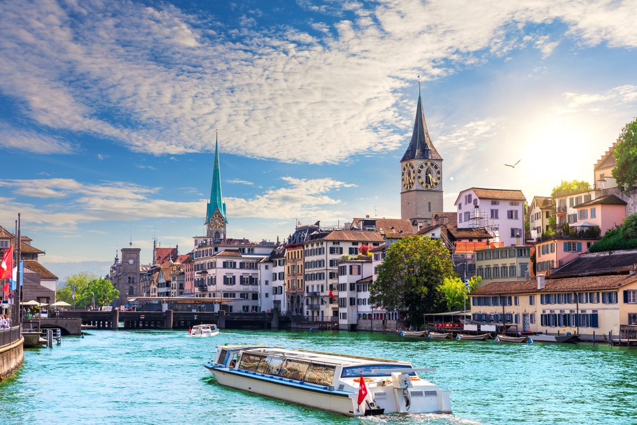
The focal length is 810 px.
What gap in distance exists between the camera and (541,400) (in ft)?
124

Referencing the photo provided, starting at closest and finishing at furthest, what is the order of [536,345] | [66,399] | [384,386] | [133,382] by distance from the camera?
[384,386]
[66,399]
[133,382]
[536,345]

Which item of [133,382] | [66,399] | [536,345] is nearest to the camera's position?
[66,399]

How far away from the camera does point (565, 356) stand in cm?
6056

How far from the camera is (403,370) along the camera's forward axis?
32750 mm

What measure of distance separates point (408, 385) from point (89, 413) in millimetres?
13860

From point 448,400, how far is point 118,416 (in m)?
13.6

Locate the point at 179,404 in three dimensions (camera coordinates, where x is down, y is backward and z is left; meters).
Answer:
(8.81, -37.38, 6.40)

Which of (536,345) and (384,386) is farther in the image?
(536,345)

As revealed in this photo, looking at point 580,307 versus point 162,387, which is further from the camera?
point 580,307

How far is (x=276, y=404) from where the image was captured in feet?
118

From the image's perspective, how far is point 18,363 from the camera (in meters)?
51.4

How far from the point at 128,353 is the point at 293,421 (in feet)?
140

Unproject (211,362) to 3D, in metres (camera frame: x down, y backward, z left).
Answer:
(8.49, -45.94, 6.06)

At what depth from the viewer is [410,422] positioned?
29797mm

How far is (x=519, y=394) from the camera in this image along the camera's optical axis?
39.9m

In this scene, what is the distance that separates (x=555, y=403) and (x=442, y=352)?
31.2m

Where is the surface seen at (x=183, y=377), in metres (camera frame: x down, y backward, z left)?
(10.03, -49.44, 8.19)

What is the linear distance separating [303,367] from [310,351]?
6643 millimetres

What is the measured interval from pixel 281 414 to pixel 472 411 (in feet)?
26.1

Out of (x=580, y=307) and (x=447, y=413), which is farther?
(x=580, y=307)

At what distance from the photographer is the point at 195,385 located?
147ft

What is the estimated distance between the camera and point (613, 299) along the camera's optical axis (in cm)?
7431
